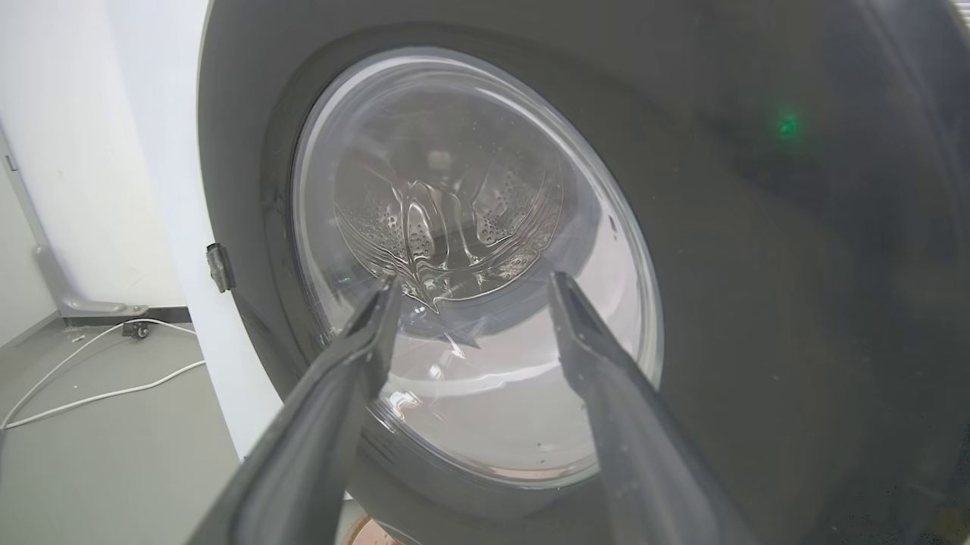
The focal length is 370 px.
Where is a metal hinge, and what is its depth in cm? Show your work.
Pixel: (220, 271)
Edges: (213, 244), (226, 290)
Span in the image = √((226 − 213)² + (290 − 244)²) = 48 px
Actual span ≈ 4.8 cm
Distance from the camera = focal length × actual span ÷ span in the image = 370 × 4.8 ÷ 48 = 37.0 cm
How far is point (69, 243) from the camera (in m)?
0.893
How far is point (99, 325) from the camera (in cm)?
97.9
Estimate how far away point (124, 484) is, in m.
0.608
